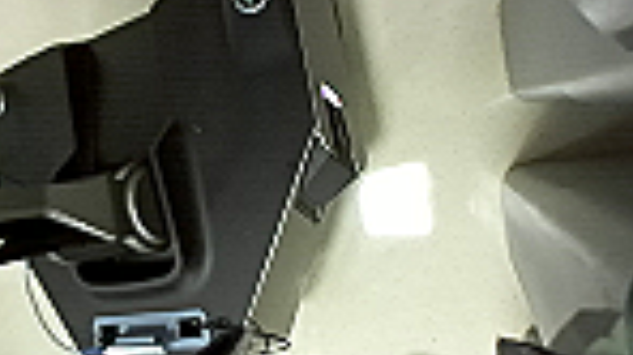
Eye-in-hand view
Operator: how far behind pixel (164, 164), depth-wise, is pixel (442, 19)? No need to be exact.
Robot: about 0.16 meters
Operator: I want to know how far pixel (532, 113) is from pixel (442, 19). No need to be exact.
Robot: about 0.23 meters
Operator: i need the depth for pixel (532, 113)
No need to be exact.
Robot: about 0.67 meters
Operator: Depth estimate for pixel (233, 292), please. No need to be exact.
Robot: about 0.52 meters
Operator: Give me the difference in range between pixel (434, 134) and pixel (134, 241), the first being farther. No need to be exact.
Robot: about 0.23 meters
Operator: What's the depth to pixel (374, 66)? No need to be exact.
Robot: about 0.74 meters
